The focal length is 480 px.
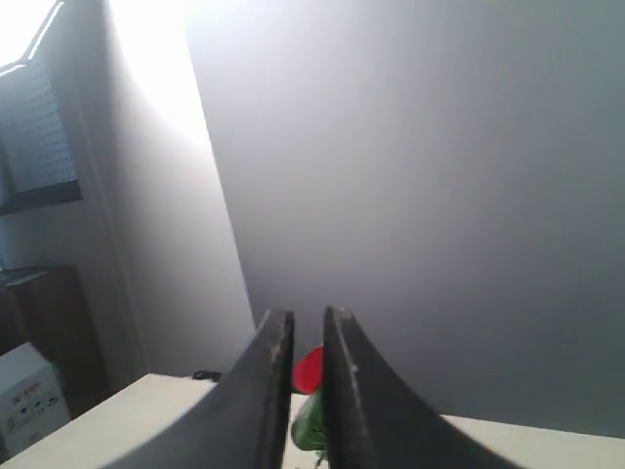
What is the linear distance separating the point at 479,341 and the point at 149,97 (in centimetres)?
106.6

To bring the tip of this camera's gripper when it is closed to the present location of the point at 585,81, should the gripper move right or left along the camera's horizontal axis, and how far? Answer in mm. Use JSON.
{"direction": "right", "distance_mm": 444}

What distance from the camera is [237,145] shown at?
1156 millimetres

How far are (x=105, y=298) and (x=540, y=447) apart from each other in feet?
5.106

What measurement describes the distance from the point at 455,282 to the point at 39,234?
1.639 metres

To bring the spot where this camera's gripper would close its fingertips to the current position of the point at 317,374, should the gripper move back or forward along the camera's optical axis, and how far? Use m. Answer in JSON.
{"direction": "forward", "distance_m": 0.368}

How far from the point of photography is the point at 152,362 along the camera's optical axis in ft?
5.660

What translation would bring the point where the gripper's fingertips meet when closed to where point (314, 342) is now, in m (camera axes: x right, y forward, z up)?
(0.010, 1.070, -0.284)

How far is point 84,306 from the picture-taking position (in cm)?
194.8

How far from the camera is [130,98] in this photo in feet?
4.674

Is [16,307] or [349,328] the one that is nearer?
[349,328]

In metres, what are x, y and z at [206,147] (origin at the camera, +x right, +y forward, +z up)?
(-0.283, 1.302, 0.182)

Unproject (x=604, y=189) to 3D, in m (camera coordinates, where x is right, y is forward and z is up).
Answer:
(0.488, 0.811, 0.042)

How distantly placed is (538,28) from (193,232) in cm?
101.4

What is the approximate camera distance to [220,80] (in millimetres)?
1134

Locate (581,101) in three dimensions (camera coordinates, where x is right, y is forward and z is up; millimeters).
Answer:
(443, 796, 186)

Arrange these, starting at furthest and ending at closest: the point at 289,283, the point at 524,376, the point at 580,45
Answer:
the point at 289,283 > the point at 524,376 > the point at 580,45

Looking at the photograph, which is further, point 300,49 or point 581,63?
point 300,49

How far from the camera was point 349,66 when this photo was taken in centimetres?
96.9

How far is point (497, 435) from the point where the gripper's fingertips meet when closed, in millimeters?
667

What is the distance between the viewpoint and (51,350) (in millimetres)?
1825

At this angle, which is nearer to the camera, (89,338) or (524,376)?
(524,376)

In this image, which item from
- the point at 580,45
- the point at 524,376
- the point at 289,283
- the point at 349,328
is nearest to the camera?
the point at 349,328

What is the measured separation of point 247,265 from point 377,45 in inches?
24.67

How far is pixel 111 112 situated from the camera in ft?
4.894

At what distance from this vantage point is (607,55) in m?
0.764

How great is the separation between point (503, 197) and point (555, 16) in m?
0.311
